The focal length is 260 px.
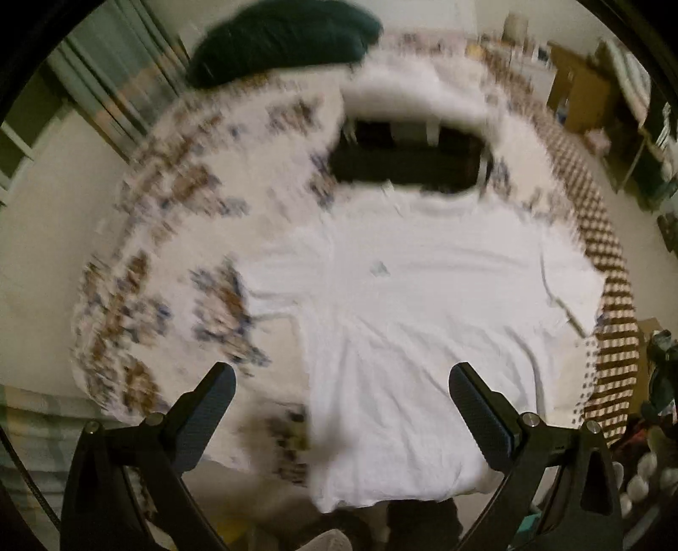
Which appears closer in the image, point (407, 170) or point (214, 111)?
point (407, 170)

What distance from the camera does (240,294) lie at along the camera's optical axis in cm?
52.5

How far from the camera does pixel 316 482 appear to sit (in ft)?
1.34

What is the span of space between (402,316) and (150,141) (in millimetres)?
1422

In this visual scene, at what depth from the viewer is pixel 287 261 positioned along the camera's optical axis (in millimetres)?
526

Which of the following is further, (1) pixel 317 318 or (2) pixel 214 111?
(2) pixel 214 111

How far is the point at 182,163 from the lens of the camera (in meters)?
0.72

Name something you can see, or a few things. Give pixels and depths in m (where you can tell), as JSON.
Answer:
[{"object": "white T-shirt", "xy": [423, 321], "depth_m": 0.449}, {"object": "dark green duvet", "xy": [279, 38]}, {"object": "floral bedspread", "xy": [178, 254], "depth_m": 0.592}]

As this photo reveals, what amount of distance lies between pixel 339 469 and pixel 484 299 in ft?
1.39

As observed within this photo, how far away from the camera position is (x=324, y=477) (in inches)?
16.20

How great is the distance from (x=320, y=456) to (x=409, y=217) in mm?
505

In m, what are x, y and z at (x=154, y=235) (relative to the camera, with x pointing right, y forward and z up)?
(-0.588, 0.632, 0.173)

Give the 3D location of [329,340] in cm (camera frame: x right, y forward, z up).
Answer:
(-3.1, 47.0, -8.8)

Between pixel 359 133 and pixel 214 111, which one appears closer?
pixel 359 133

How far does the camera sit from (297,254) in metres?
0.53

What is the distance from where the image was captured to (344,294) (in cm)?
48.8

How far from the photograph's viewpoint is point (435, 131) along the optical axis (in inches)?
17.07

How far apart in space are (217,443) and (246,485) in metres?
0.65
